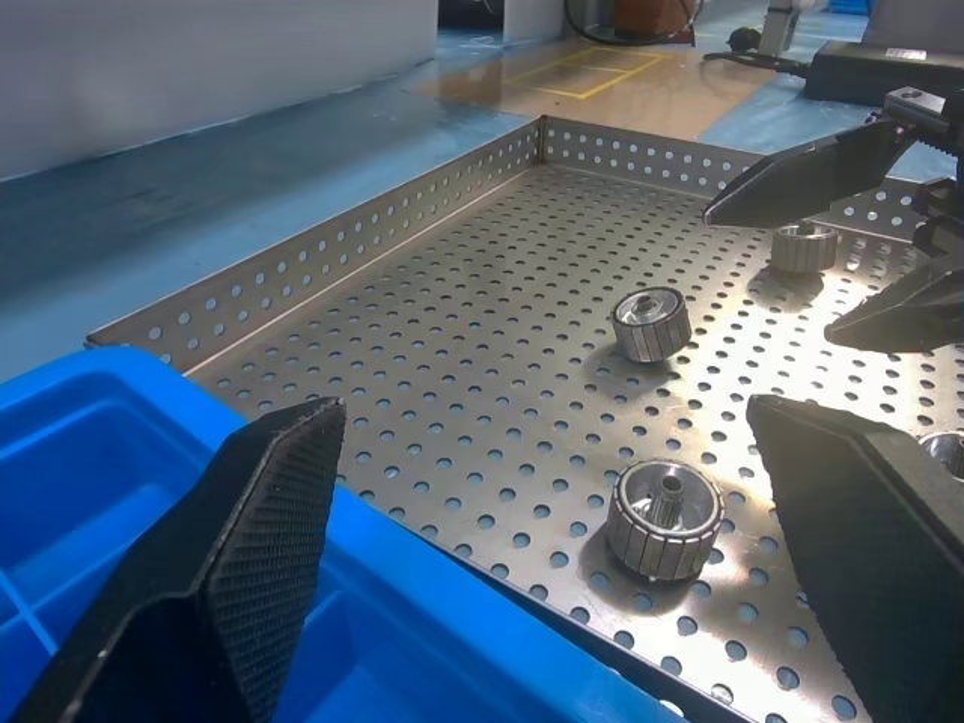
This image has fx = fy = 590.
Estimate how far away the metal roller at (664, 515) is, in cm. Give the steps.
Physical size ≈ 4.0 cm
Edge pixels: (649, 577), (677, 463)
Size in the image = √((677 − 649)² + (577 − 463)²) = 117 px
Distance from the camera = focal length × physical size / size in the image = 590 × 4.0 / 117 = 20.2 cm
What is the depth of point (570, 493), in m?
0.227
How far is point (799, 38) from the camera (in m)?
0.938
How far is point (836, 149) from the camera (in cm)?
21.3
